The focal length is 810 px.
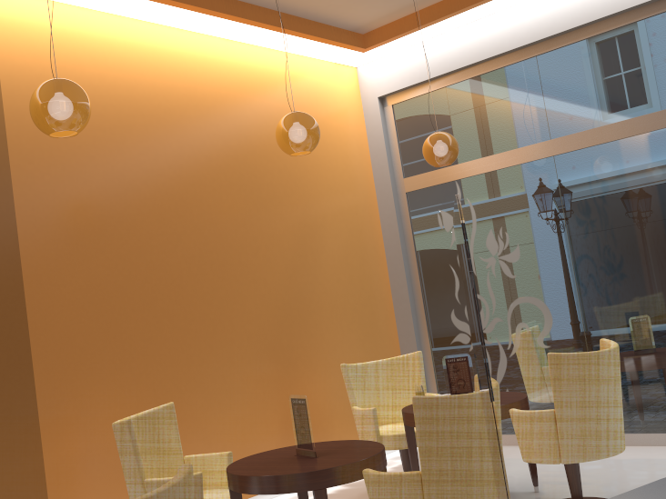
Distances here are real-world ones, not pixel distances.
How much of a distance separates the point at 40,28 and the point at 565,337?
16.2 ft

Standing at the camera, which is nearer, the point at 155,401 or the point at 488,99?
the point at 155,401

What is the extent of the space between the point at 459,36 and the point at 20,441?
518cm

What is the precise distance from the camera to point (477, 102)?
758 centimetres

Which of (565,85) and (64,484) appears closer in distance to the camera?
(64,484)

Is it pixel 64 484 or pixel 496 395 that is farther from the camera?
pixel 64 484

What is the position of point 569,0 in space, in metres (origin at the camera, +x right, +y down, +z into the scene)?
(1.98, -2.10, 6.92)

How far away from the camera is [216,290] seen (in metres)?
6.31

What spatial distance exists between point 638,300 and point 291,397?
3.53 m

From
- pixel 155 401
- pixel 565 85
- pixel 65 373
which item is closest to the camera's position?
pixel 65 373

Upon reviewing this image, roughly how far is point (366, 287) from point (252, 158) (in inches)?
70.9

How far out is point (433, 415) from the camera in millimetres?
3635

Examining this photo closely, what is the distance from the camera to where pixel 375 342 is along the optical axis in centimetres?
781

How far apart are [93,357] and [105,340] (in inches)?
5.9

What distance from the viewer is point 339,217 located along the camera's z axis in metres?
7.69

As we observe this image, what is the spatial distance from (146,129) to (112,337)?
63.6 inches

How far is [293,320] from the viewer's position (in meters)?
6.95

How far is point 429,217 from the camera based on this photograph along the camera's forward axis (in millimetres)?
7939

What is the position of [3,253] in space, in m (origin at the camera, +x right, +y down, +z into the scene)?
(-2.08, 0.02, 4.96)

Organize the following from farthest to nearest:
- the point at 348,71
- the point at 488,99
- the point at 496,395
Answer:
1. the point at 348,71
2. the point at 488,99
3. the point at 496,395

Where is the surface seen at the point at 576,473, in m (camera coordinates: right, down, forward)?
(1.52, 1.40, 5.17)

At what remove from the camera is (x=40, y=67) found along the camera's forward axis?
17.7ft

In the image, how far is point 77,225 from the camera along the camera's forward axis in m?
5.42
